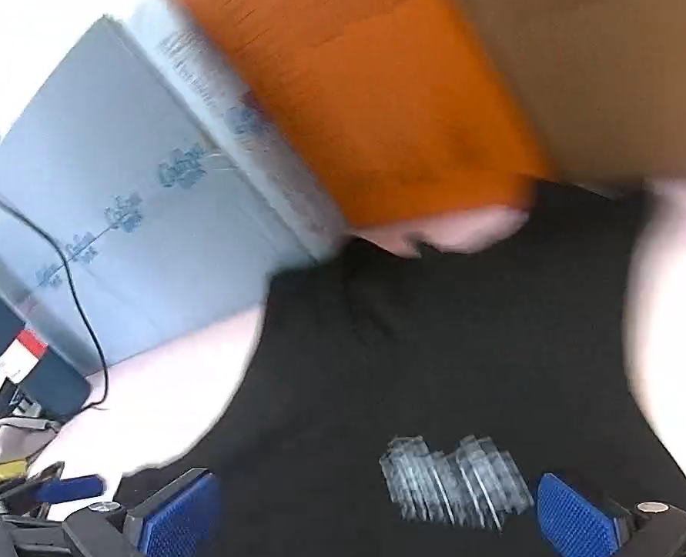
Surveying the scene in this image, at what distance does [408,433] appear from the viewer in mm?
282

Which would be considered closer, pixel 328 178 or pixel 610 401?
pixel 610 401

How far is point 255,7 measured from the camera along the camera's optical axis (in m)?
0.387

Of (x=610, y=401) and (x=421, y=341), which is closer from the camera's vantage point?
(x=610, y=401)

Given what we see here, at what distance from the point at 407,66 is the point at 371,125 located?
0.065m

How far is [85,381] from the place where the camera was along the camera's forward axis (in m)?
0.695

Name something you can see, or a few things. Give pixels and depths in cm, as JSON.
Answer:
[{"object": "logo", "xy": [456, 480], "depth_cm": 24.2}]

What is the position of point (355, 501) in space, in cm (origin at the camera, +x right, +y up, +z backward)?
(0.5, -10.7, -26.5)

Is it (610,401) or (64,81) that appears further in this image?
(64,81)

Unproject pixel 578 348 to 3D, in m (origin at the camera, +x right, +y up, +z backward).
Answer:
(0.114, -0.032, -0.262)

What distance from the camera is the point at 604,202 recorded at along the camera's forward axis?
13.03 inches

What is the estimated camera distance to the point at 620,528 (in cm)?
8.3

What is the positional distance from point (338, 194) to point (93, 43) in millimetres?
244

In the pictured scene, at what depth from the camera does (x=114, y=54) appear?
1.310 feet

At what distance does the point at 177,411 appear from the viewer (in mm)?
487

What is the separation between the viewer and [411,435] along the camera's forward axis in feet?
0.923

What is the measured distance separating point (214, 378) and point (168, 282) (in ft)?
0.412

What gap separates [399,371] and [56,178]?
1.252ft
